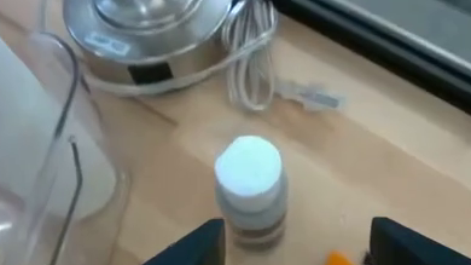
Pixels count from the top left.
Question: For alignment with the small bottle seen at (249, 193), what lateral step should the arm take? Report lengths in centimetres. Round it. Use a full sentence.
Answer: To line the gripper up with the small bottle seen at (249, 193), it needs to move 2 cm left.

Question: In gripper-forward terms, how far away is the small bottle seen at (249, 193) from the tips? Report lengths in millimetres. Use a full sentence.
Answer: For the fingertips to be even with the small bottle seen at (249, 193), the arm must advance 44 mm.

